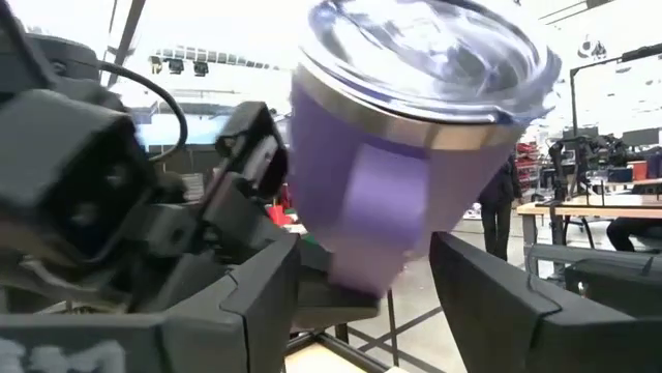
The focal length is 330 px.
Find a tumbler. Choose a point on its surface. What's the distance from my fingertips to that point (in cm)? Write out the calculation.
Where the fingertips would meet: pixel (364, 244), depth ≈ 10.9 cm
Tumbler: pixel (426, 76), depth ≈ 10.5 cm
Forward = object depth - fingertip depth = 10.5 - 10.9 = -0.4 cm
Right of the fingertips ≈ 1.9 cm
Down from the fingertips ≈ -5.4 cm
Total distance = sqrt(forward^2 + right^2 + down^2) = sqrt((-0.4)^2 + 1.9^2 + (-5.4)^2) = 5.7 cm
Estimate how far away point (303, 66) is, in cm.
10.3
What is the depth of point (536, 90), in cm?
10.8
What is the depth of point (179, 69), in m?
3.983
